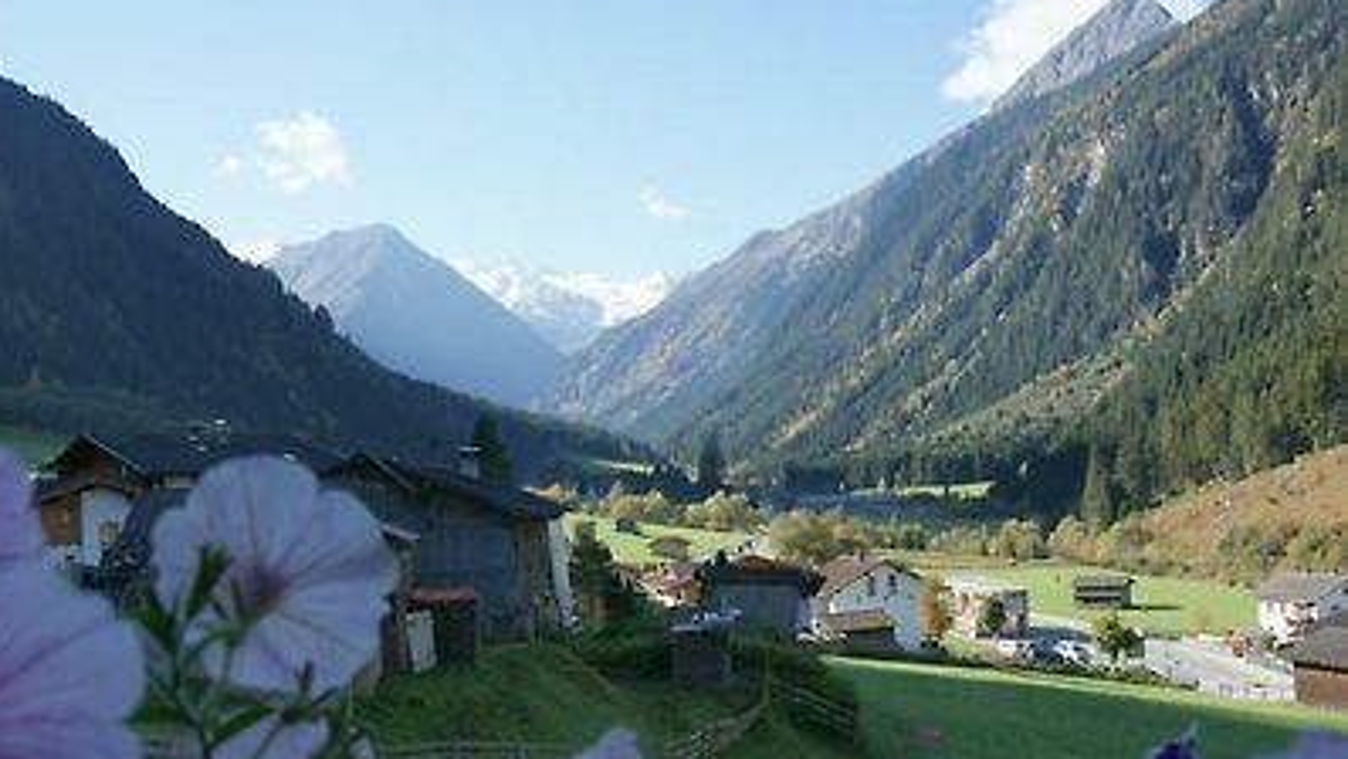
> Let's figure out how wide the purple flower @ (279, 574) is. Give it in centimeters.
6.5
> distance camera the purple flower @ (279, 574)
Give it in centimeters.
66.4
